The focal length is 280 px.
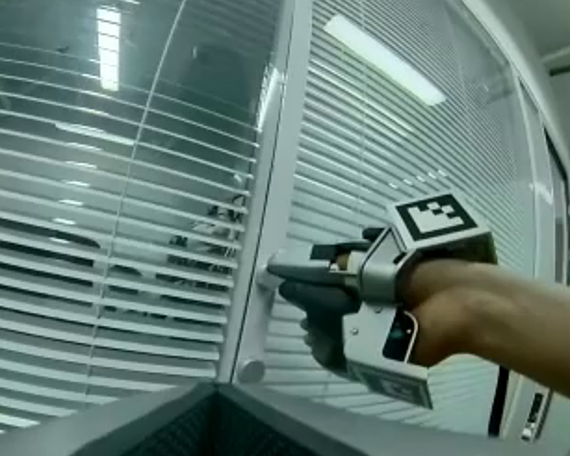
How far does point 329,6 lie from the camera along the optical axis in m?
0.475

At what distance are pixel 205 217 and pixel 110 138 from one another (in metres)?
0.139

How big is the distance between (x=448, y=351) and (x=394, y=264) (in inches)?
2.71

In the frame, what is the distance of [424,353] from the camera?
176 mm

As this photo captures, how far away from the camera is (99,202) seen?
0.250 m

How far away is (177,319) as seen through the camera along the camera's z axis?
283 millimetres

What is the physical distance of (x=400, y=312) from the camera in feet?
0.629

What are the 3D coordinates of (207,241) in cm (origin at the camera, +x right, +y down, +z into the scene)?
(-8.8, 1.5, 30.8)

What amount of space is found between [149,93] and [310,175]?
0.235 metres

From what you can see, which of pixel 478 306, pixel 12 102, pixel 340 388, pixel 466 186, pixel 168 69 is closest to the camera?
pixel 478 306

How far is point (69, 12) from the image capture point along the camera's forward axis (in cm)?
23.4

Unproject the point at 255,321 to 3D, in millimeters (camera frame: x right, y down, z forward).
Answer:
(-31, 104, 301)

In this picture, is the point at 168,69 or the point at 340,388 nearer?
the point at 168,69

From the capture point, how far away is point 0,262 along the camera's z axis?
0.185 metres

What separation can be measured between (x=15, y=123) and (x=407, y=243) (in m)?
0.385

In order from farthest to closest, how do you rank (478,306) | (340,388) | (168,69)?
(340,388) > (168,69) > (478,306)

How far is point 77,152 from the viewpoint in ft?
0.784

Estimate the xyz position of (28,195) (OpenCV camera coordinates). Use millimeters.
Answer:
(-249, -38, 205)

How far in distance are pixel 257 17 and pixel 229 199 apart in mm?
293

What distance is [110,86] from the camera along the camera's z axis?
10.30 inches

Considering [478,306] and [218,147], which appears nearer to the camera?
[478,306]

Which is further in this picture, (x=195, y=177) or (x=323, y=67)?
(x=323, y=67)

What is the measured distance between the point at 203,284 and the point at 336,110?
1.106 ft
